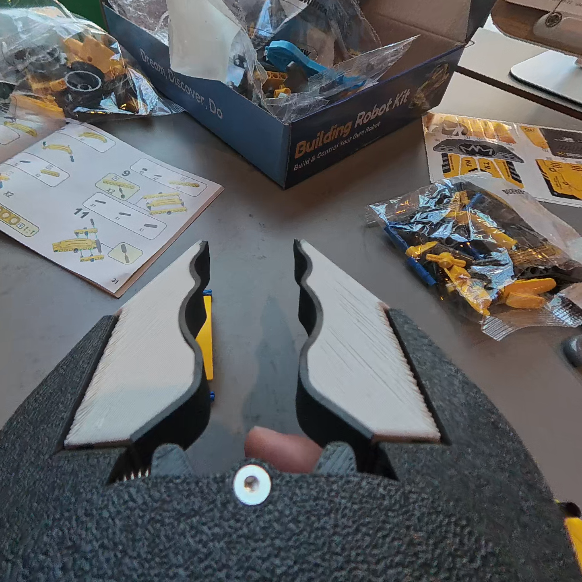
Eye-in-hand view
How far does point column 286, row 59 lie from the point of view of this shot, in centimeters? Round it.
Approximately 30 centimeters.

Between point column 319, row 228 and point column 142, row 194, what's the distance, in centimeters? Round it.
Approximately 15 centimeters.

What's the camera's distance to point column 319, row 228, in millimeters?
Approximately 249 millimeters.

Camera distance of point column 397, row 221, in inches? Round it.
Approximately 10 inches.

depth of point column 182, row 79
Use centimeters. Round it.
Approximately 29 centimeters.

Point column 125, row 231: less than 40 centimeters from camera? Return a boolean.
True

